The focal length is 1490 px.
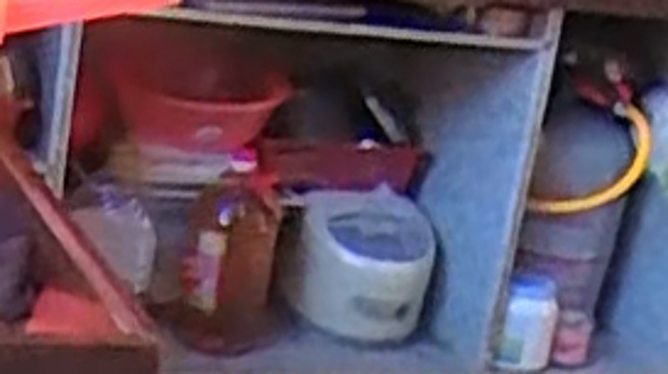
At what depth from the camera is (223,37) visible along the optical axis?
7.802ft

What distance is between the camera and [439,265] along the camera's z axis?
2573mm

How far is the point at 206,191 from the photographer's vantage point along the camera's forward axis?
7.827ft

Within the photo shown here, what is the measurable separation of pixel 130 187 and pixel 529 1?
703 mm

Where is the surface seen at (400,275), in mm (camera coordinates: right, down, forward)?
(111, 149, 2555)

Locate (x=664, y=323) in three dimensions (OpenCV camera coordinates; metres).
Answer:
(0.572, 0.238, 2.675)

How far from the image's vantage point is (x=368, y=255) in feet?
8.320

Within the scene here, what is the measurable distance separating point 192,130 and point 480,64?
613 millimetres

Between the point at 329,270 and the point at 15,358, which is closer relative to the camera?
the point at 15,358

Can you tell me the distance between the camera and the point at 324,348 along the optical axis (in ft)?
8.131

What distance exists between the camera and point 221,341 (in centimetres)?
241.0

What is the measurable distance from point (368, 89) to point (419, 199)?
21.0 centimetres

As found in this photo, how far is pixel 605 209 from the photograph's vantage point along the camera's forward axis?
261.0 cm

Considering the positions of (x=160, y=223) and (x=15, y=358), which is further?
(x=160, y=223)

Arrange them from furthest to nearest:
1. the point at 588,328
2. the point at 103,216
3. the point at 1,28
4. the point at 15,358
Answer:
the point at 588,328
the point at 103,216
the point at 1,28
the point at 15,358

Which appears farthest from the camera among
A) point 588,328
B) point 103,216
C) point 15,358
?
point 588,328

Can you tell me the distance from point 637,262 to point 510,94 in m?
0.420

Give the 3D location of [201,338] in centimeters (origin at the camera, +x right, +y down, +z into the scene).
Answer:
(-21.3, 24.5, 239.8)

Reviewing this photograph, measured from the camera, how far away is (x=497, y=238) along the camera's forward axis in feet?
8.435

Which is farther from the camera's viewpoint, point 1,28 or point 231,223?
point 231,223

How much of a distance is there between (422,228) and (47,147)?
27.54 inches

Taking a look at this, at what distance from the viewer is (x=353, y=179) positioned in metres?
2.570

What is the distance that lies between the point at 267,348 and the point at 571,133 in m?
0.617
